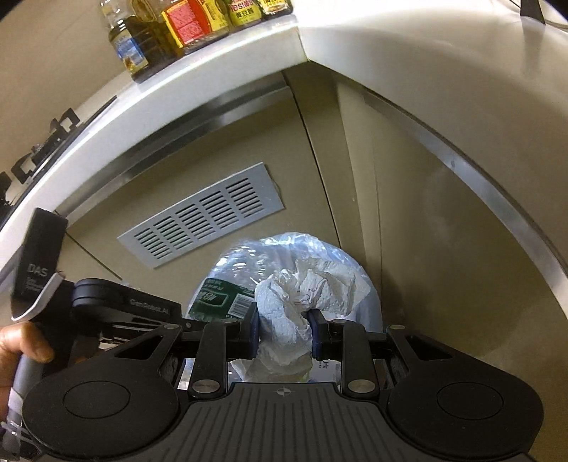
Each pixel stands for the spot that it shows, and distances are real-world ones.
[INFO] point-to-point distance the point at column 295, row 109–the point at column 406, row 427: 29 cm.
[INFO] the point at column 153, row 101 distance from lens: 20 cm.
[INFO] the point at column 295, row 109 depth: 26 cm.
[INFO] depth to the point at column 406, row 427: 4 cm.
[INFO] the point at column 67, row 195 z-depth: 23 cm.
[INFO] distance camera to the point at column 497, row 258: 10 cm.
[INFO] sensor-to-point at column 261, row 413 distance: 5 cm.
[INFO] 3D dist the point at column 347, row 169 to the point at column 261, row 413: 33 cm.
